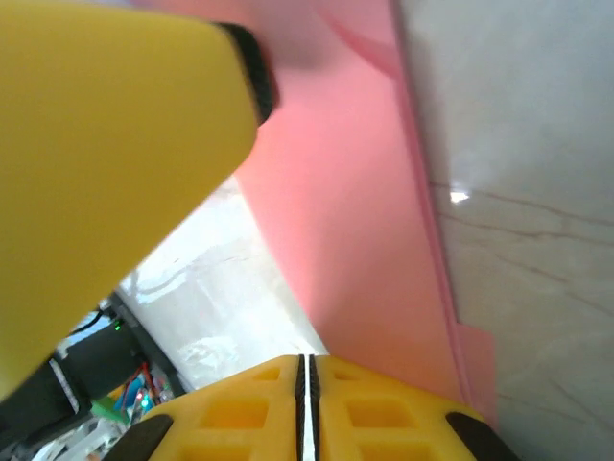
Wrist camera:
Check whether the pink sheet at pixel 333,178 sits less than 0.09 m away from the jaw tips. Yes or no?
Yes.
